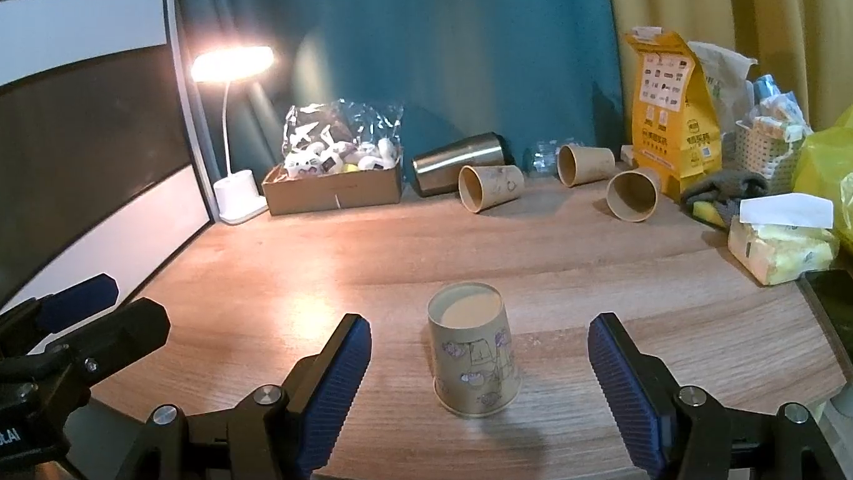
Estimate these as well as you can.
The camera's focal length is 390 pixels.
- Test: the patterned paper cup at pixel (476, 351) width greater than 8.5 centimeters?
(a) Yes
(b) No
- (b)
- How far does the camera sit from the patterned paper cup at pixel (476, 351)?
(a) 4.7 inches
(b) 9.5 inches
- (b)
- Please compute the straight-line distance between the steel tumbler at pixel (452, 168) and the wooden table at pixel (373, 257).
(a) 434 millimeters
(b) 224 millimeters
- (b)
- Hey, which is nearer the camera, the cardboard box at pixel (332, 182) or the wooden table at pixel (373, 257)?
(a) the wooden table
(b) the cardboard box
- (a)
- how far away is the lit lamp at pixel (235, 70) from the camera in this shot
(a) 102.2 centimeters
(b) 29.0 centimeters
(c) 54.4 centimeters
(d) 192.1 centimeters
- (c)
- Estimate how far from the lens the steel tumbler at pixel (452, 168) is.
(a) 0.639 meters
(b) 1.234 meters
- (a)
